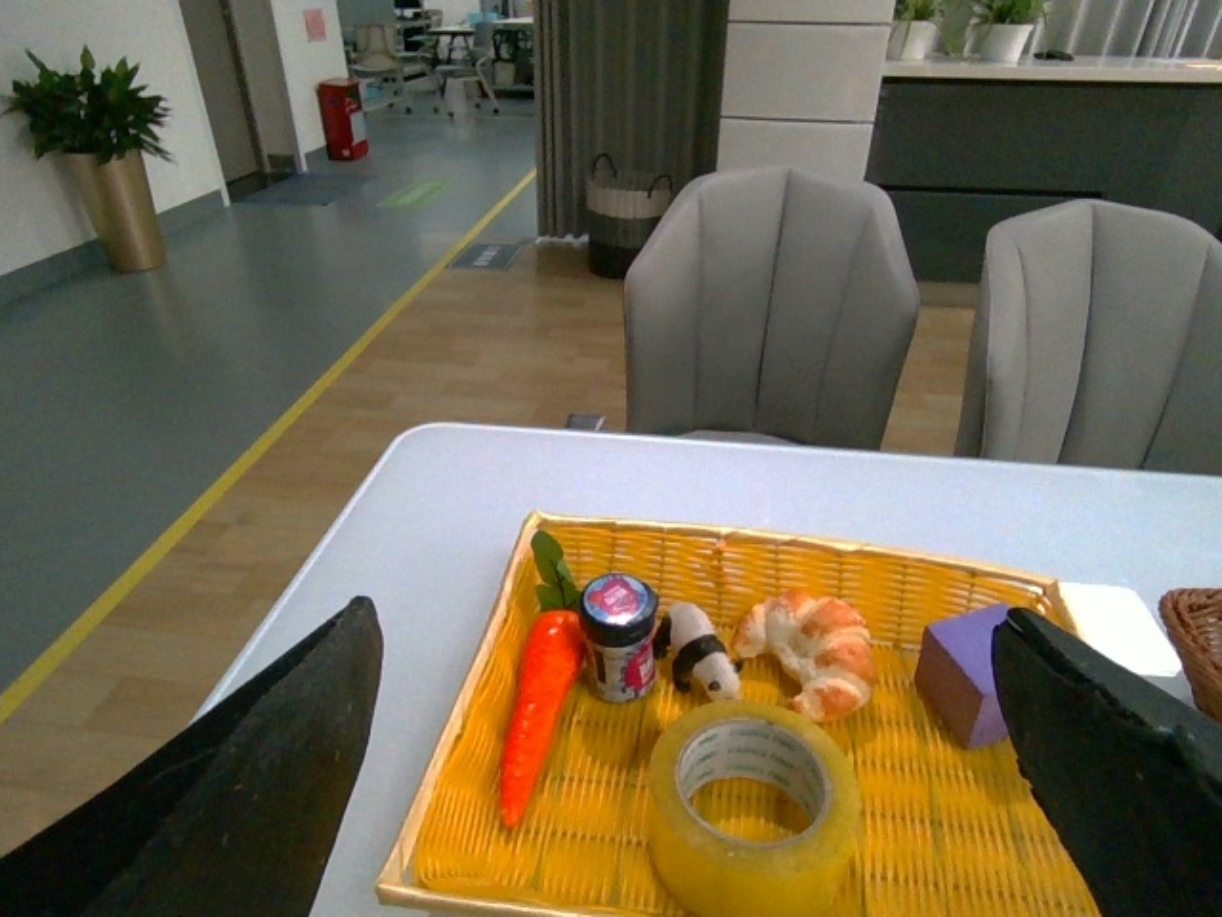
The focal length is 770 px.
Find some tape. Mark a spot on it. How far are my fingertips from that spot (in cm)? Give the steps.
Where the fingertips would meet: at (675, 628), depth ≈ 10.2 cm
Tape: at (718, 874), depth ≈ 36.1 cm
Forward = object depth - fingertip depth = 36.1 - 10.2 = 25.9 cm
Right of the fingertips ≈ 4.4 cm
Down from the fingertips ≈ 17.2 cm
Straight-line distance = √(forward² + right² + down²) = √(25.9² + 4.4² + 17.2²) = 31.4 cm
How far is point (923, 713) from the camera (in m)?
0.50
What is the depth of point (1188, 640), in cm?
48.6
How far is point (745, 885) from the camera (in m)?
0.36
